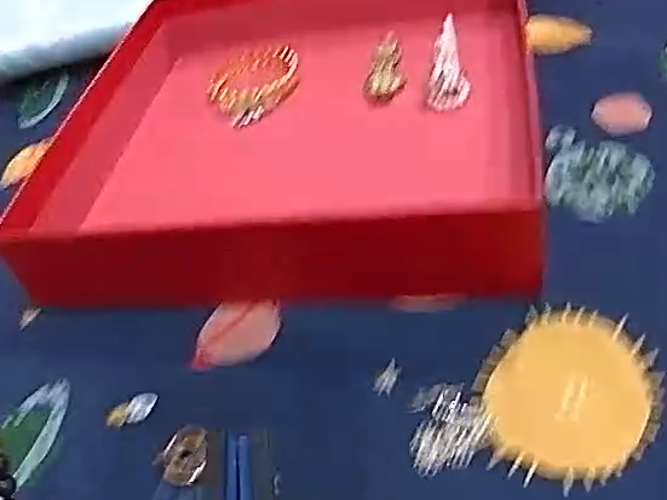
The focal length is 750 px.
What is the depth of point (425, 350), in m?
0.282
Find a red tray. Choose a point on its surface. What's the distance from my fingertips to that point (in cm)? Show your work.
Where the fingertips would meet: pixel (242, 482), depth ≈ 12.9 cm
Red tray: pixel (282, 254), depth ≈ 29.6 cm
Ahead = object depth − fingertip depth = 29.6 − 12.9 = 16.7 cm
Right of the fingertips ≈ 1.7 cm
Down from the fingertips ≈ -4.5 cm
Distance = √(ahead² + right² + down²) = √(16.7² + 1.7² + (-4.5)²) = 17.4 cm
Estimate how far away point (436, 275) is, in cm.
28.4
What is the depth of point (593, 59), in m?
0.374
